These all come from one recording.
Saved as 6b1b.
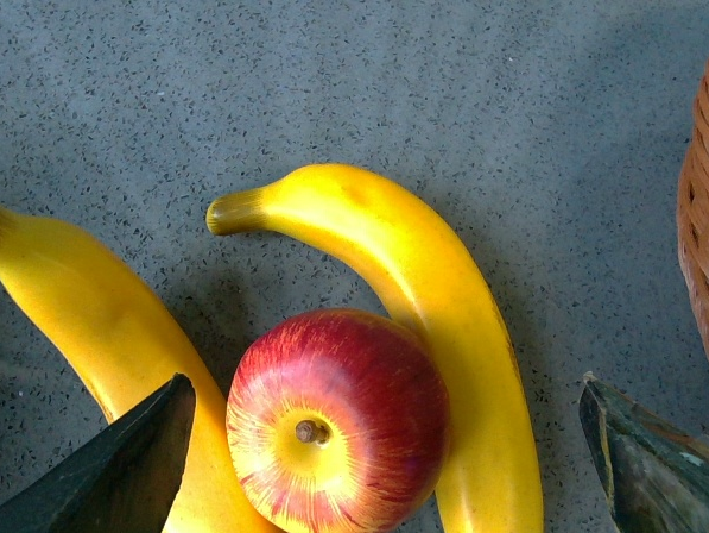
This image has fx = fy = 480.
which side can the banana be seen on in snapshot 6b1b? left
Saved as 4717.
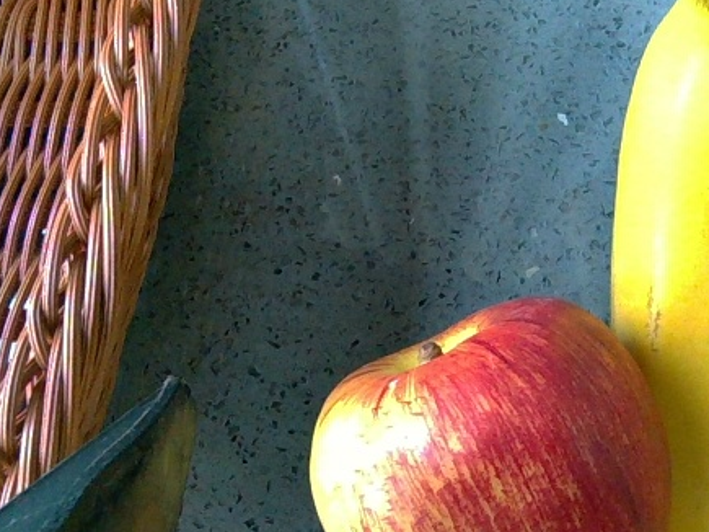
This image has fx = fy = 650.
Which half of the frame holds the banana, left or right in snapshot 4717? right
